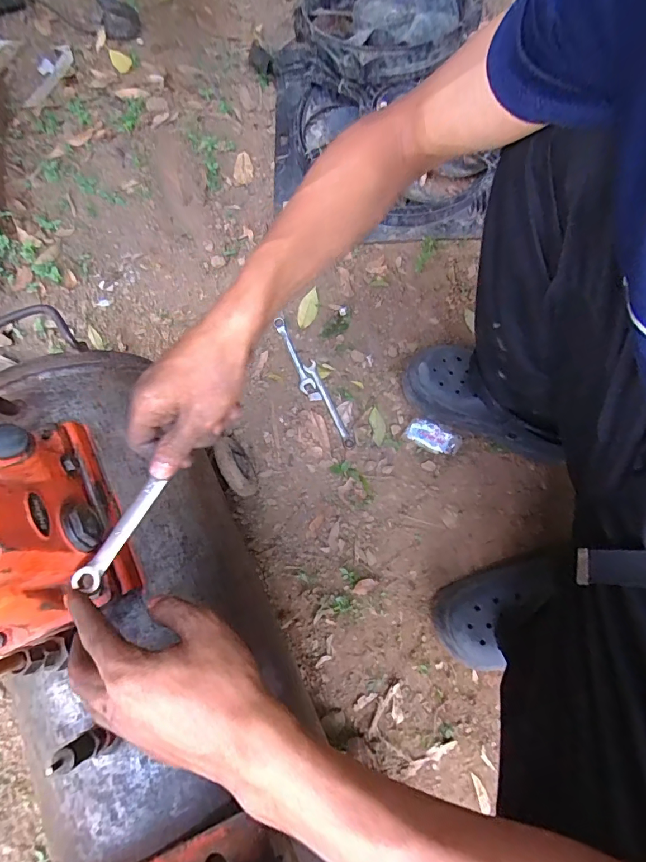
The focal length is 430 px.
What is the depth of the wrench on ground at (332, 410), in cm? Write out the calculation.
Opposite edges: (309, 366), (351, 447)
Real size ≈ 15.0 cm
Size in the image = sqrt((351 - 309)^2 + (447 - 366)^2) = 91 px
Depth = focal length * real size / size in the image = 430 * 15.0 / 91 = 70.9 cm
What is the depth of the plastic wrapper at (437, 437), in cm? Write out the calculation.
Opposite edges: (408, 425), (458, 450)
Real size ≈ 8.6 cm
Size in the image = sqrt((458 - 408)^2 + (450 - 425)^2) = 56 px
Depth = focal length * real size / size in the image = 430 * 8.6 / 56 = 66.0 cm
